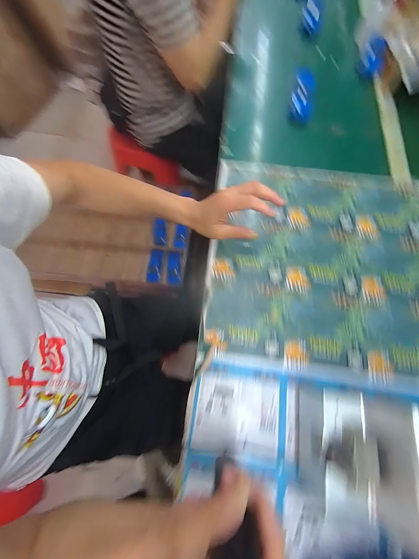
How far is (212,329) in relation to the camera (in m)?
0.386

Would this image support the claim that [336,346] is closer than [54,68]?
Yes

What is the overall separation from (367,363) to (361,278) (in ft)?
0.521

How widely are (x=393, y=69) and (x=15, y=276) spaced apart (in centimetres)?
94.8

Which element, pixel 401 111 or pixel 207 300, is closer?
pixel 207 300

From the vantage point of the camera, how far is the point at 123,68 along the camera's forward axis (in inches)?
24.29

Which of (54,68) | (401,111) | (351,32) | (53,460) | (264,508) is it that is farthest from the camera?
(54,68)

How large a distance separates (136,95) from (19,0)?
158.1 cm

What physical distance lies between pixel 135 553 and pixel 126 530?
3.0 cm

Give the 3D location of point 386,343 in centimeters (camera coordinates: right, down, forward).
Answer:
(31.6, 11.5, 38.8)

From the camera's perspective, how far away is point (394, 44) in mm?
650

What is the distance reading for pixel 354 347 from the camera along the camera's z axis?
0.387 metres

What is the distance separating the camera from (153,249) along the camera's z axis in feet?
2.810

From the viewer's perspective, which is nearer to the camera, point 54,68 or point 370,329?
point 370,329

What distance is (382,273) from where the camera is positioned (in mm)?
428

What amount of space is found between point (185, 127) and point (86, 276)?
2.088 ft

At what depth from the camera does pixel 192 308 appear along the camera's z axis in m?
0.624

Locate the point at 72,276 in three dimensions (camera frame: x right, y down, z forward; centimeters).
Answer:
(-50.1, -0.7, 78.8)

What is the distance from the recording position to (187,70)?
0.585 meters

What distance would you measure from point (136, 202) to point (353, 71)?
789 millimetres

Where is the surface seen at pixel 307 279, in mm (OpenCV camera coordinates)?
(190, 1, 426)

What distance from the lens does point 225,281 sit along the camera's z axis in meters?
0.423

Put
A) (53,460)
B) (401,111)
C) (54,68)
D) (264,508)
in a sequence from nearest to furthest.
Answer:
(264,508) → (53,460) → (401,111) → (54,68)
